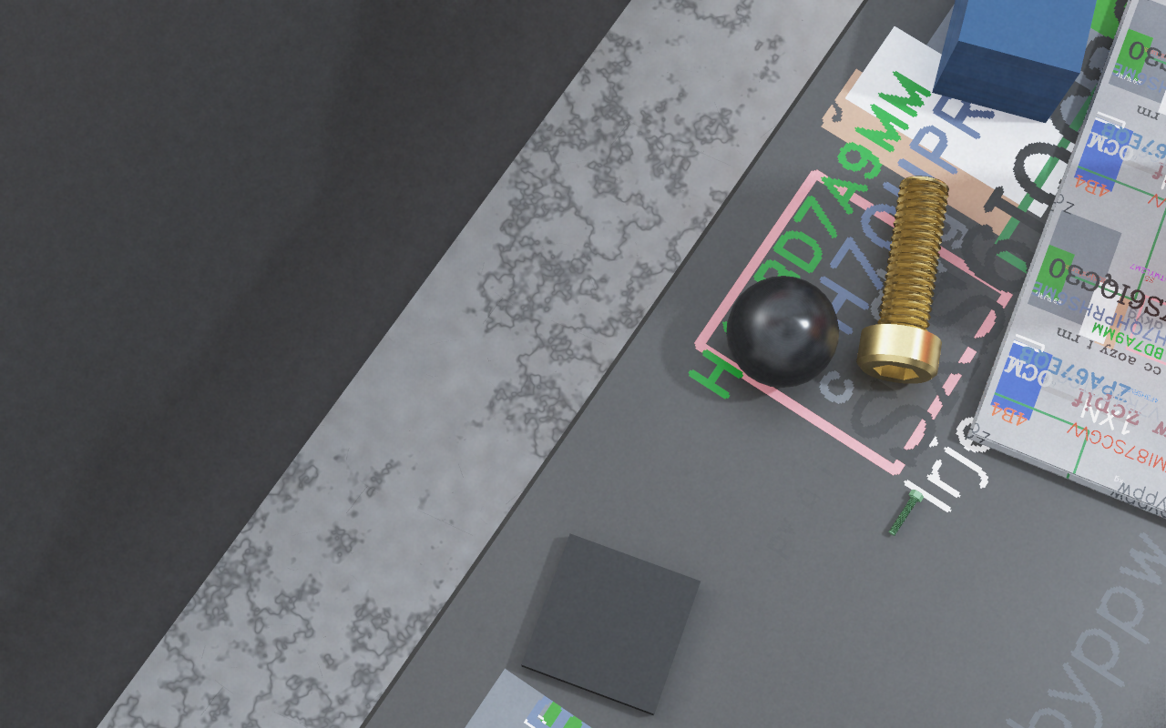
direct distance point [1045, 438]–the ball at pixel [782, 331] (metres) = 0.114
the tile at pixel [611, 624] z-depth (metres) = 0.645
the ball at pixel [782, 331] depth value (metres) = 0.641
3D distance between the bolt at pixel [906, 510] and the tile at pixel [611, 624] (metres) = 0.122
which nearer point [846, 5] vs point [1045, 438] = point [1045, 438]
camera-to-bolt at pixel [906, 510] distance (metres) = 0.663
